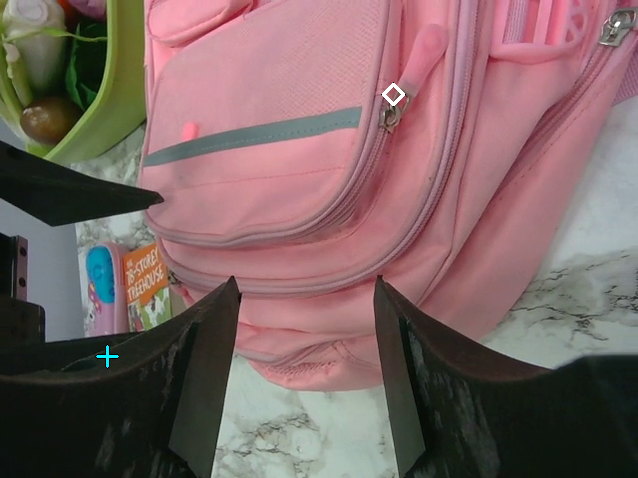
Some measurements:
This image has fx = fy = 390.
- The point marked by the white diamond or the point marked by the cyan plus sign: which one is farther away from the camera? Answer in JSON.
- {"value": "point marked by the white diamond"}
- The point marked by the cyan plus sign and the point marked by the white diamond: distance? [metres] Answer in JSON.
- {"value_m": 0.148}
